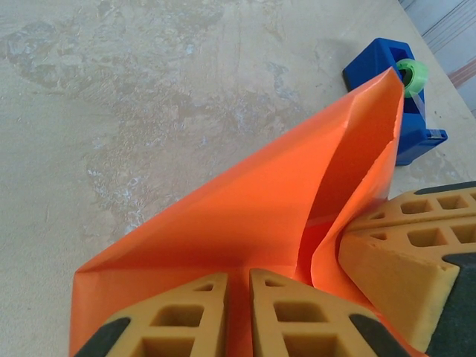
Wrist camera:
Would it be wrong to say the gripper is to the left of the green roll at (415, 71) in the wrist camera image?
no
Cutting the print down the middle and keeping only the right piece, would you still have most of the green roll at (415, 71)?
yes
